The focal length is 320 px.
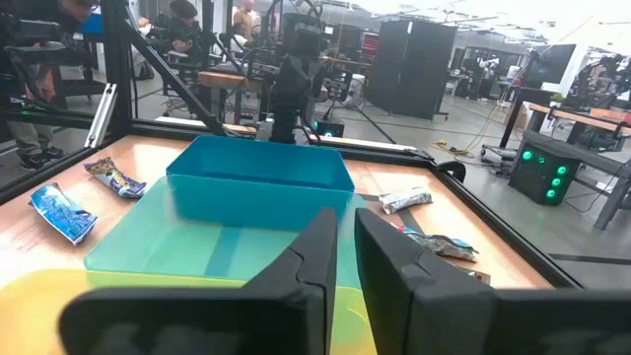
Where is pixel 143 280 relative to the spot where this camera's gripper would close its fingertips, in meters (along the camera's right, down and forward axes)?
(-0.142, 0.062, 0.129)

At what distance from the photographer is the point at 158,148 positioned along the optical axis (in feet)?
2.211

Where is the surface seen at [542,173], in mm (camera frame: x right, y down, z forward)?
(2373, -13, 3261)

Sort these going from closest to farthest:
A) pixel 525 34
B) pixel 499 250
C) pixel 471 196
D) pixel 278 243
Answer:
pixel 278 243 < pixel 499 250 < pixel 471 196 < pixel 525 34

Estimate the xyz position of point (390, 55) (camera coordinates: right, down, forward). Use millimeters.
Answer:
(1300, -2052, 5438)

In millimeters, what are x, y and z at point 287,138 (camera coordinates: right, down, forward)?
(-66, -84, 741)

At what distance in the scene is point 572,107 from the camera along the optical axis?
3.350 metres

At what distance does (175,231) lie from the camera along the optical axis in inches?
15.94

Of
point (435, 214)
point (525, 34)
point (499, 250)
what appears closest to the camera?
point (499, 250)

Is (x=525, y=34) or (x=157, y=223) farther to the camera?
(x=525, y=34)

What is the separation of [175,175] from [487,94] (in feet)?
19.235

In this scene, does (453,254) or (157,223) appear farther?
(453,254)

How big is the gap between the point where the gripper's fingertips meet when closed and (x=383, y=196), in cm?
48.8

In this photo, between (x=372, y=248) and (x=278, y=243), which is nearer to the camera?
(x=372, y=248)

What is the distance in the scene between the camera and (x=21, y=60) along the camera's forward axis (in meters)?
0.642

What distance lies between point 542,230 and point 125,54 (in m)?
3.157

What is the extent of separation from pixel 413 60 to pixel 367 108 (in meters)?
1.127

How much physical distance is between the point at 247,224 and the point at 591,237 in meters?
3.336

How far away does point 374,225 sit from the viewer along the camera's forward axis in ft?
0.300

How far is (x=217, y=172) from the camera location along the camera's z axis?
594 mm

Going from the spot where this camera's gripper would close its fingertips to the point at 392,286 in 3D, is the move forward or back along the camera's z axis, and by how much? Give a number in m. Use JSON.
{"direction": "back", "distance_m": 0.039}

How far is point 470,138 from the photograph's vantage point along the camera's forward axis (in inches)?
202.26

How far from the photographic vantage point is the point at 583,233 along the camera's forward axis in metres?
2.697

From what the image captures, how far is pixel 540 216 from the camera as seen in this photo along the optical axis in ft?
9.606

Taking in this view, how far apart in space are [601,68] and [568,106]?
45.5cm

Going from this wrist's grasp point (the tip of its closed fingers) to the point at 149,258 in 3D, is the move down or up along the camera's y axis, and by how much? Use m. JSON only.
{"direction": "down", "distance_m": 0.076}

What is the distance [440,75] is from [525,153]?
7.771 feet
